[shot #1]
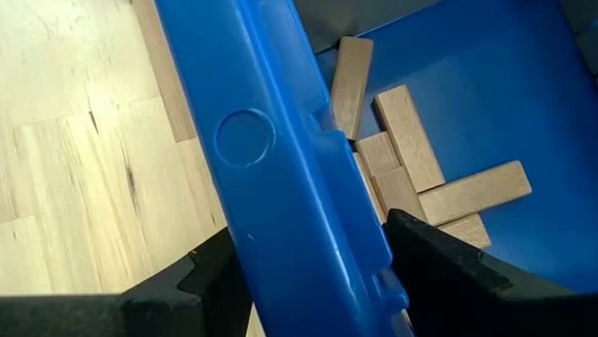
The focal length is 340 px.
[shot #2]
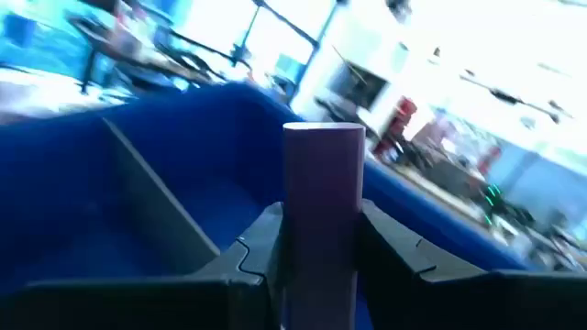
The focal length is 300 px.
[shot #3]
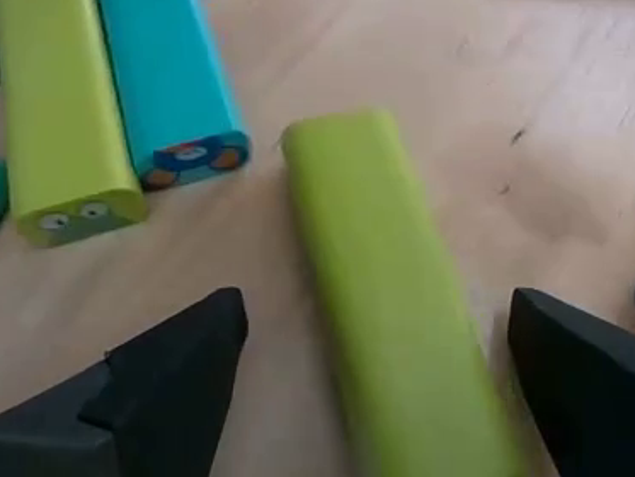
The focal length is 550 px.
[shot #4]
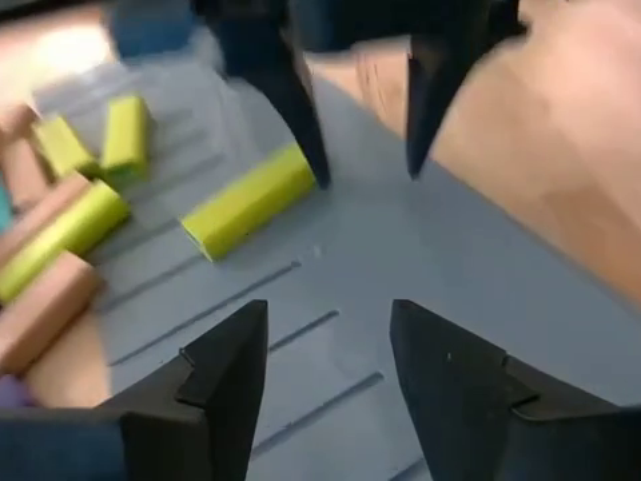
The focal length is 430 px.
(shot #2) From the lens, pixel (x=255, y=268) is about 60mm away.
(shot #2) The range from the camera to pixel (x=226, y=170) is 555mm.
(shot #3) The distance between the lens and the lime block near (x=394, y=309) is 95mm.
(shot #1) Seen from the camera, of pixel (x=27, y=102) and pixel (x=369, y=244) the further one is pixel (x=27, y=102).
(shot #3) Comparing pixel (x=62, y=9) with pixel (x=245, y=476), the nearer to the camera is pixel (x=245, y=476).
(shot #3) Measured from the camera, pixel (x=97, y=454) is 54mm away.
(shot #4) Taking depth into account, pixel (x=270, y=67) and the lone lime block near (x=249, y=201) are 76mm apart.
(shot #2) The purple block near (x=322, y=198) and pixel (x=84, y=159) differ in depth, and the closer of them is the purple block near (x=322, y=198).
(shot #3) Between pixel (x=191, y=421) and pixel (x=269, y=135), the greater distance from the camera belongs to pixel (x=269, y=135).
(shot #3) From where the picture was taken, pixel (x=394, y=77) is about 139mm away.
